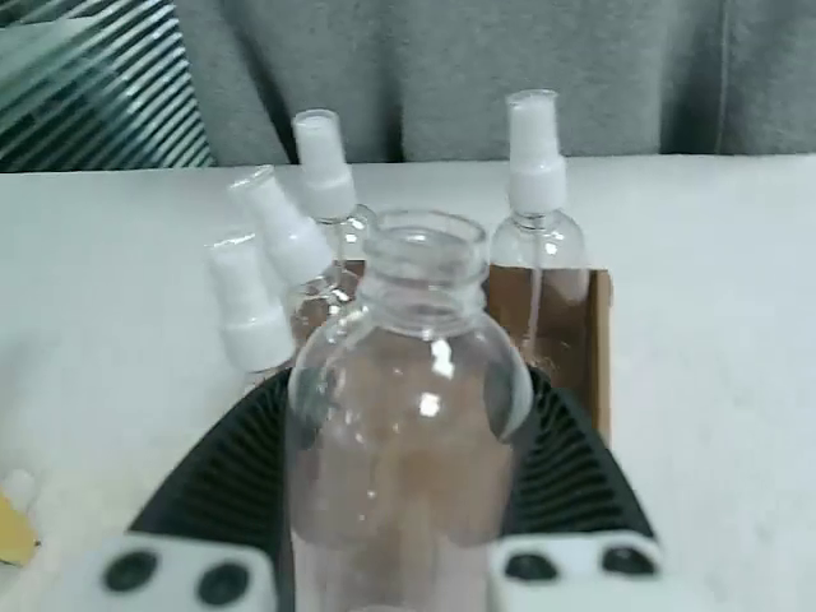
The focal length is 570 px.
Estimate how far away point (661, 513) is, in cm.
25.4
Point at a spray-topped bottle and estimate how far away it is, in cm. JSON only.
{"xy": [329, 191], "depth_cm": 23.9}
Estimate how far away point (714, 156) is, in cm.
44.3
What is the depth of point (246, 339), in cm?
17.9
